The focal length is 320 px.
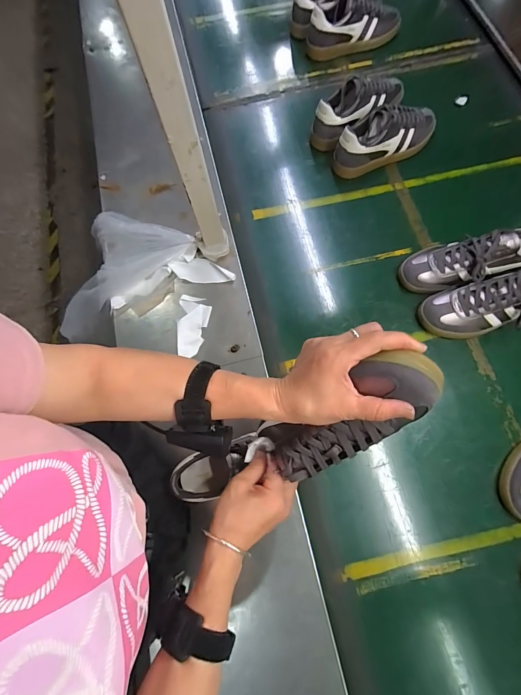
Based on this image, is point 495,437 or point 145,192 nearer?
point 495,437

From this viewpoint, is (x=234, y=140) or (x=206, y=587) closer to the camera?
(x=206, y=587)

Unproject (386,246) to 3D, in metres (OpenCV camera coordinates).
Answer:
(0.272, -0.216, 0.690)

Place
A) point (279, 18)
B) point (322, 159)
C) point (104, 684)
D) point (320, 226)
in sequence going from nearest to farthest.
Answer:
point (104, 684)
point (320, 226)
point (322, 159)
point (279, 18)

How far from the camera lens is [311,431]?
13.16 inches

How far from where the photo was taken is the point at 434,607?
0.49m

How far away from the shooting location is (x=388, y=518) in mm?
533

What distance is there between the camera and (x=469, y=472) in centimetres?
54.8

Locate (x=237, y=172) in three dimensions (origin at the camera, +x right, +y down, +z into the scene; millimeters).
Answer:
(-56, -430, 787)

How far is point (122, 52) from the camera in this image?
97.9cm

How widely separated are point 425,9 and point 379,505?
148.4 cm

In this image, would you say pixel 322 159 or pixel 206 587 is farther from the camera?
pixel 322 159

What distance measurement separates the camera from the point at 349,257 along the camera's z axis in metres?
0.69

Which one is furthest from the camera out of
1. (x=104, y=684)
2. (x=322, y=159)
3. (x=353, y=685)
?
(x=322, y=159)

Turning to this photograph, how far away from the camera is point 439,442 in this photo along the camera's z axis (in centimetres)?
56.4

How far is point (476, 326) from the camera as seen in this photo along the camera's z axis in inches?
23.44

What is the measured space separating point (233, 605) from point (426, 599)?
29.8 cm

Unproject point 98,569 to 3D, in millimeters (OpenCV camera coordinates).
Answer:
(-120, 164, 237)

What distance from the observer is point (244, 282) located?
64.9cm

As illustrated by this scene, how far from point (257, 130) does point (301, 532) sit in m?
0.90

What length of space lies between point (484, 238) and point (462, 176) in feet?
0.86

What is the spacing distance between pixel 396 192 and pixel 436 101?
0.999 feet
